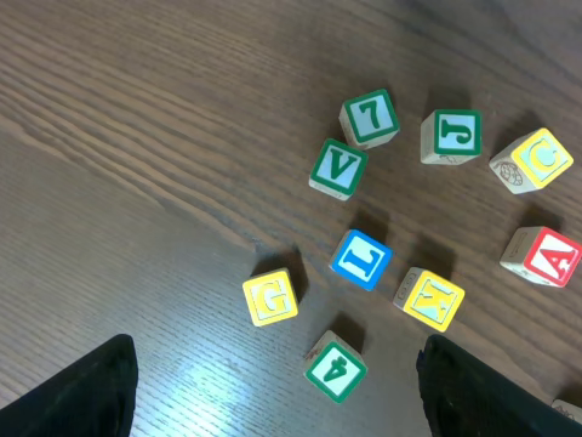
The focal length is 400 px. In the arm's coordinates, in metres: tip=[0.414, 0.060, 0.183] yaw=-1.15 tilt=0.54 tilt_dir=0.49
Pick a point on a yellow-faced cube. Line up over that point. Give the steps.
Yellow-faced cube: pixel (269, 296)
Going straight down, the gripper lands at: (281, 292)
Error right in the picture ≈ -0.008 m
Error up in the picture ≈ -0.003 m
Picture right, in the arm's axes = (cos(yaw), sin(yaw)) = (cos(-1.15), sin(-1.15)) = (0.408, -0.913)
Picture up, in the arm's axes = (-sin(yaw), cos(yaw)) = (0.913, 0.408)
Move = error right * picture right + error up * picture up = -0.008 * (0.408, -0.913) + (-0.003) * (0.913, 0.408) = (-0.006, 0.006) m
Target = tip + move = (0.414, 0.060) + (-0.006, 0.006) = (0.408, 0.066) m
Distance to move = sqrt((-0.006)^2 + 0.006^2) = 0.008 m
Lined up before moving (within 0.02 m)? 0.008 < 0.02, so yes
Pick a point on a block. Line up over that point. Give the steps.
Block: pixel (529, 164)
Going straight down, the gripper lands at: (281, 292)
Error right in the picture ≈ 0.157 m
Error up in the picture ≈ 0.083 m
Picture right, in the arm's axes = (cos(yaw), sin(yaw)) = (cos(-1.15), sin(-1.15)) = (0.408, -0.913)
Picture up, in the arm's axes = (-sin(yaw), cos(yaw)) = (0.913, 0.408)
Move = error right * picture right + error up * picture up = 0.157 * (0.408, -0.913) + 0.083 * (0.913, 0.408) = (0.140, -0.109) m
Target = tip + move = (0.414, 0.060) + (0.140, -0.109) = (0.554, -0.049) m
Distance to move = sqrt(0.140^2 + (-0.109)^2) = 0.177 m
Lined up before moving (within 0.02 m)? 0.177 >= 0.02, so no
